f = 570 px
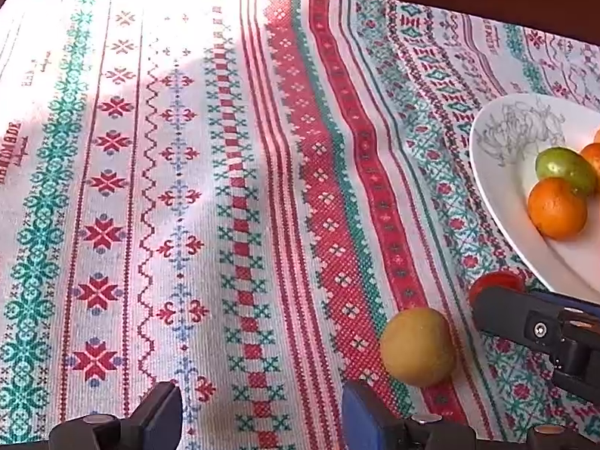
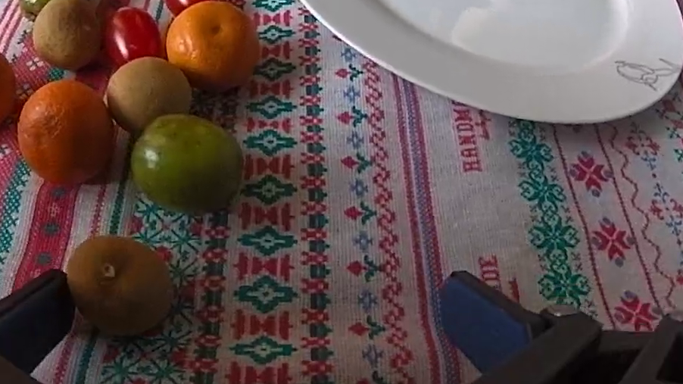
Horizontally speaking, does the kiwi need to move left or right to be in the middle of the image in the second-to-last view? left
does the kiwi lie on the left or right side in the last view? left
